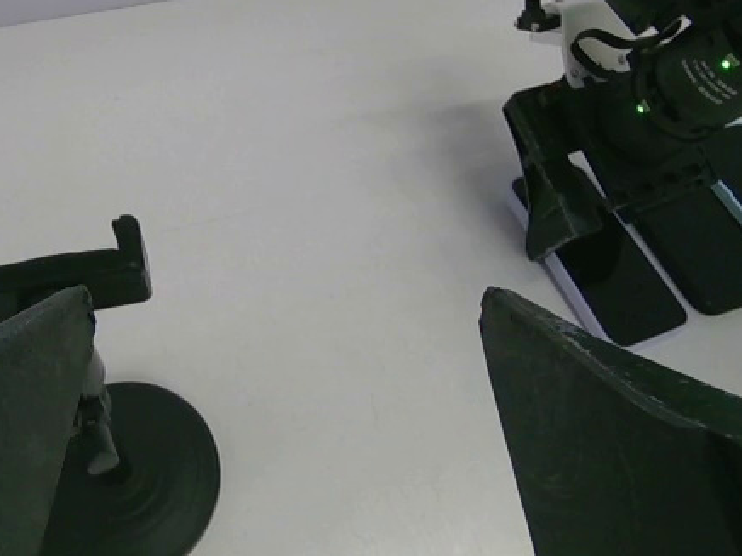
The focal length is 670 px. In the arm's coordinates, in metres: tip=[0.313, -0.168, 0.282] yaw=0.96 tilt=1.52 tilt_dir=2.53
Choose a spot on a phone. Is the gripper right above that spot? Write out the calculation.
Phone: at (616, 293)
Where the gripper would land: (257, 547)
Gap right in the image ≈ 0.247 m
Gap up in the image ≈ 0.165 m
Image right, in the arm's axes = (cos(yaw), sin(yaw)) = (cos(0.96), sin(0.96)) = (0.574, 0.819)
Image up, in the arm's axes = (-sin(yaw), cos(yaw)) = (-0.819, 0.574)
Move = gap right · image right + gap up · image up = 0.247 · (0.574, 0.819) + 0.165 · (-0.819, 0.574) = (0.007, 0.297) m
New position = tip + move = (0.313, -0.168) + (0.007, 0.297) = (0.320, 0.129) m
Length of the move = √(0.007² + 0.297²) = 0.297 m
Lined up (within 0.02 m)? 0.297 ≥ 0.02, so no
